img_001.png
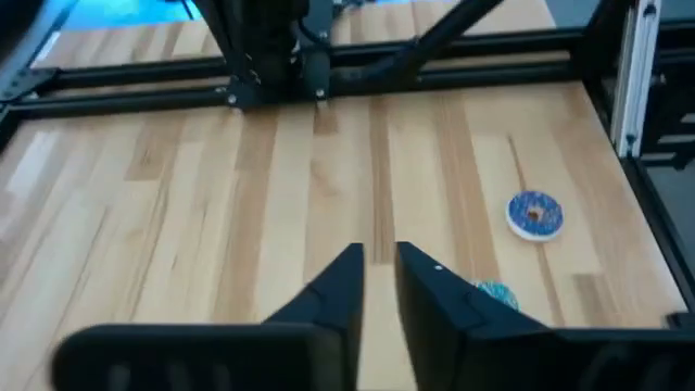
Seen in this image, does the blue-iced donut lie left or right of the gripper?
Right
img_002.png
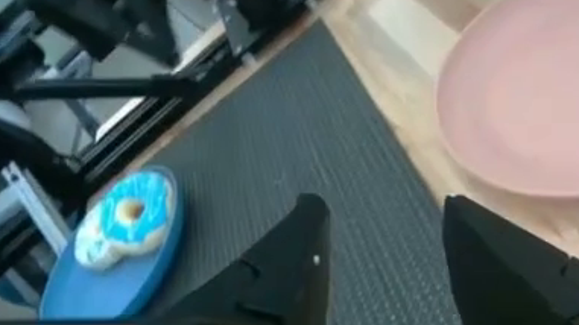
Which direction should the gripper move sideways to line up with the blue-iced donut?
Left
